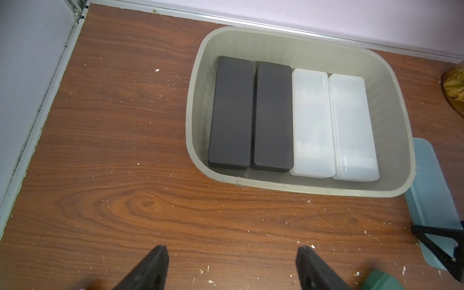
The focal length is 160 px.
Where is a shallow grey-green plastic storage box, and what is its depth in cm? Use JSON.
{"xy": [305, 52], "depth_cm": 31.3}
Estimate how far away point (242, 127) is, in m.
0.272
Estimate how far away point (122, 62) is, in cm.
32.5
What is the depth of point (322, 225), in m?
0.276
